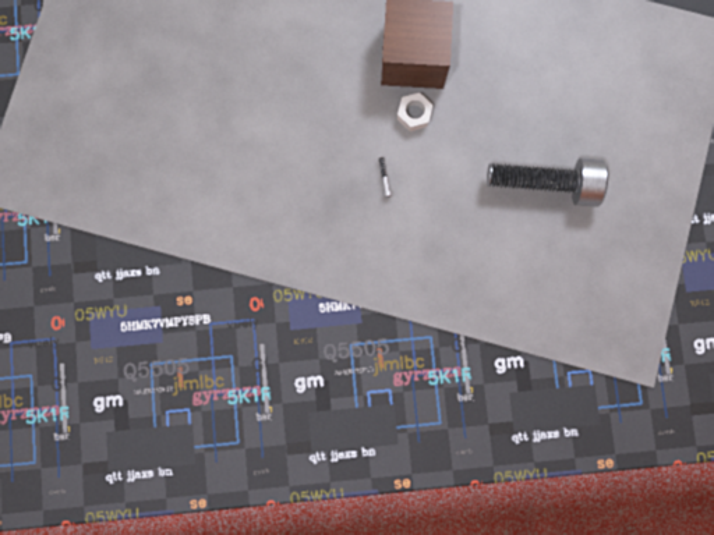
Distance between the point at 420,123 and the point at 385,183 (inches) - 2.2 inches
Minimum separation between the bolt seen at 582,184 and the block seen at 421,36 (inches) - 3.0 inches
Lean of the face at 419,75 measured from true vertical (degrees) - 0 deg
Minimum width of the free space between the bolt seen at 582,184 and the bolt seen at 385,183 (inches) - 3.0 inches
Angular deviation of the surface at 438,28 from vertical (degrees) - 90 deg
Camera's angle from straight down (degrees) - 8 deg
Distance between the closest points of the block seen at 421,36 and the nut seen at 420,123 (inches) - 0.4 inches
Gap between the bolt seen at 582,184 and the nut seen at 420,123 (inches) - 2.4 inches
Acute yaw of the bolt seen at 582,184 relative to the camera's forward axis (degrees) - 84 deg
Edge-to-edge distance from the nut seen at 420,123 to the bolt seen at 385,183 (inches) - 1.2 inches
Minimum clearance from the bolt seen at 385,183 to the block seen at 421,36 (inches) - 2.5 inches
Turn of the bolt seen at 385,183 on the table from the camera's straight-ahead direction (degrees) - 8 deg
